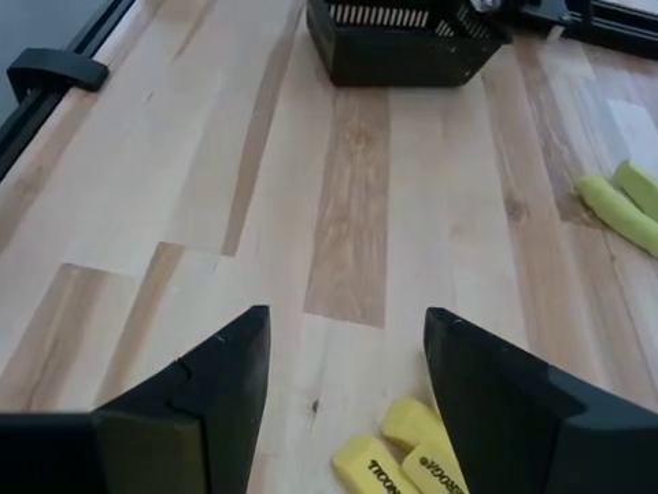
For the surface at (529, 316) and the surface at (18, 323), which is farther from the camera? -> The surface at (529, 316).
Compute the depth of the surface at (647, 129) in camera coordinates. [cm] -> Estimated at 43.9 cm.
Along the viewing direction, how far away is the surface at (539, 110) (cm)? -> Close to 41.7 cm.
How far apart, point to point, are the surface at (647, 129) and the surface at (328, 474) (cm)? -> They're about 44.2 cm apart.
